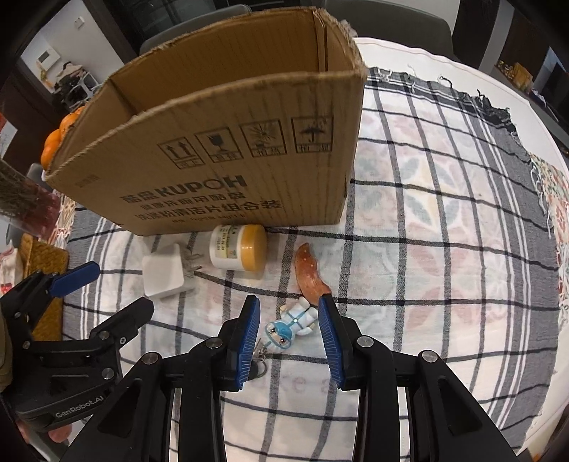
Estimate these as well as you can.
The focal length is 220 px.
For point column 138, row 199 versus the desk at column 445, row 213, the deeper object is the desk at column 445, row 213.
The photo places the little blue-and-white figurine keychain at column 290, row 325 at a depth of 164 mm.
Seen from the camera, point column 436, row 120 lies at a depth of 223 mm.
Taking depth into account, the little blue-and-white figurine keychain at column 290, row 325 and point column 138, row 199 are 152 mm apart.
